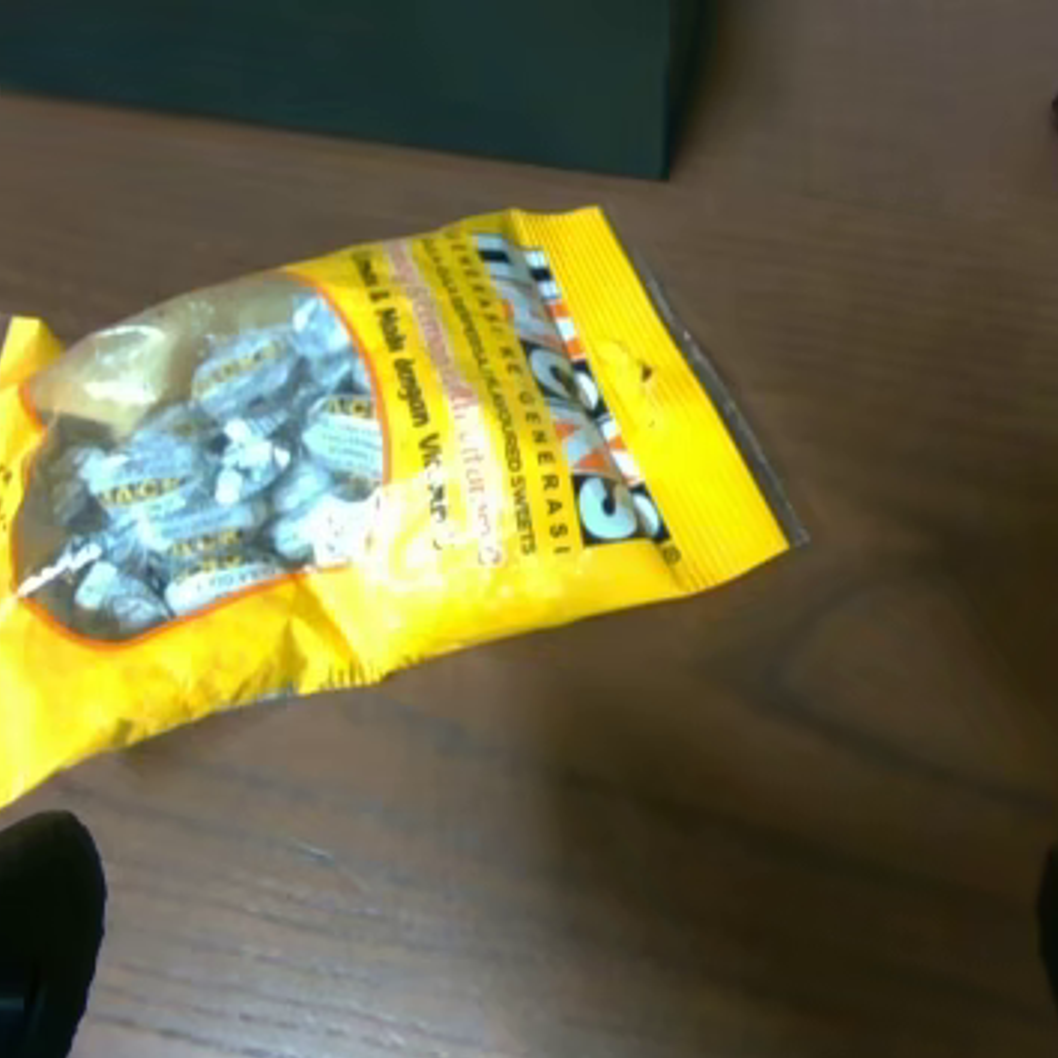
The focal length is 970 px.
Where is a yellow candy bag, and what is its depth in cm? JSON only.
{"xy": [390, 458], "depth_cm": 18.8}
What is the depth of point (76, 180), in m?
0.27
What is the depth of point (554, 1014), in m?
0.18
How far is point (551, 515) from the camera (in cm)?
18.7
